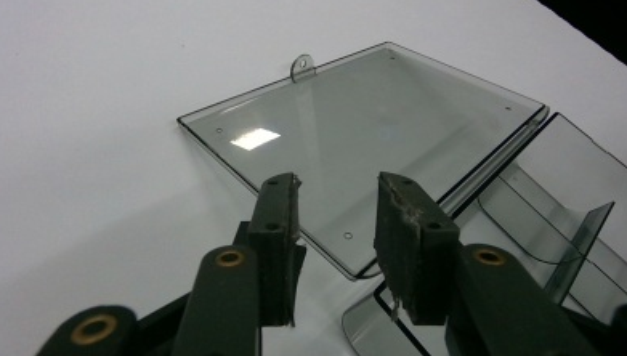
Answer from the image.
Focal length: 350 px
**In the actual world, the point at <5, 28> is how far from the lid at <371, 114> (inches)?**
8.4

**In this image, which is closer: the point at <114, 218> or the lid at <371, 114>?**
point at <114, 218>

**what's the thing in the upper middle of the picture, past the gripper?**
a clear plastic panel with a small tab

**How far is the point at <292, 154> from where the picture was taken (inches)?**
7.7

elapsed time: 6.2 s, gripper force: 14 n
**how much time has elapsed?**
6.2 s

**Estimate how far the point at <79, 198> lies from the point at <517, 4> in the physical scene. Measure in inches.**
20.7

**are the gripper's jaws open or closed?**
open

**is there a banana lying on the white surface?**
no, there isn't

